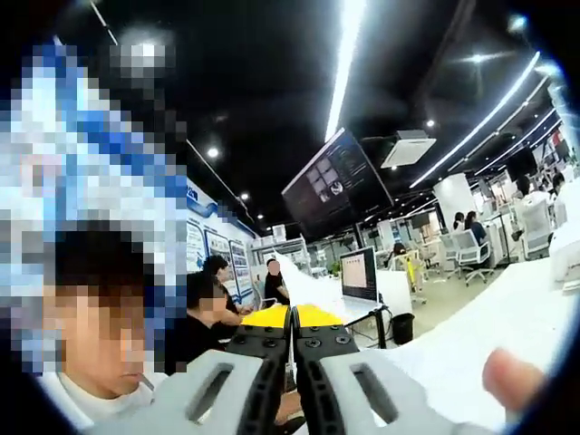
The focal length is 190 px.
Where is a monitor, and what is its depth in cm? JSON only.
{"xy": [337, 190], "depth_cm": 79.5}
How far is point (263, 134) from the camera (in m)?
2.41
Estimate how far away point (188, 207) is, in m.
2.36
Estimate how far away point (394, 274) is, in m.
1.83
